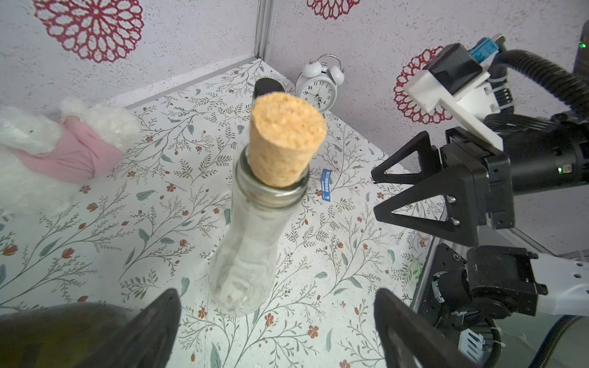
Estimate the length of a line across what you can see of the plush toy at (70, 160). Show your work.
Physical span ≈ 16.4 cm
Endpoints: (70, 98), (70, 206)
Span in pixels = 206 − 98 = 108 px
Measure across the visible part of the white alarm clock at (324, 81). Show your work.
Physical span ≈ 10.1 cm
Endpoints: (302, 70), (337, 89)
Span in pixels = √((337 − 302)² + (89 − 70)²) = 40 px
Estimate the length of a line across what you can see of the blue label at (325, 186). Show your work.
Physical span ≈ 7.0 cm
Endpoints: (325, 200), (326, 169)
Span in pixels = √((326 − 325)² + (200 − 169)²) = 31 px
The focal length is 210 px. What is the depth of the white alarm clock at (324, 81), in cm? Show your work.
Distance from the camera = focal length × physical span / span in pixels = 210 × 10.1 / 40 = 53.0 cm
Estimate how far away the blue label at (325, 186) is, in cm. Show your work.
Distance from the camera = focal length × physical span / span in pixels = 210 × 7.0 / 31 = 47.4 cm
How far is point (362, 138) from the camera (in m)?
0.60
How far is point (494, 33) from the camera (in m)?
0.41
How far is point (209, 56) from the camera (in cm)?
62.0
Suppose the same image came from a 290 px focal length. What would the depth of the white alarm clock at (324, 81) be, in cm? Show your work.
Distance from the camera = focal length × physical span / span in pixels = 290 × 10.1 / 40 = 73.2 cm
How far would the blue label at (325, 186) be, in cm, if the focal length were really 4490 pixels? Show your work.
Distance from the camera = focal length × physical span / span in pixels = 4490 × 7.0 / 31 = 1013.9 cm
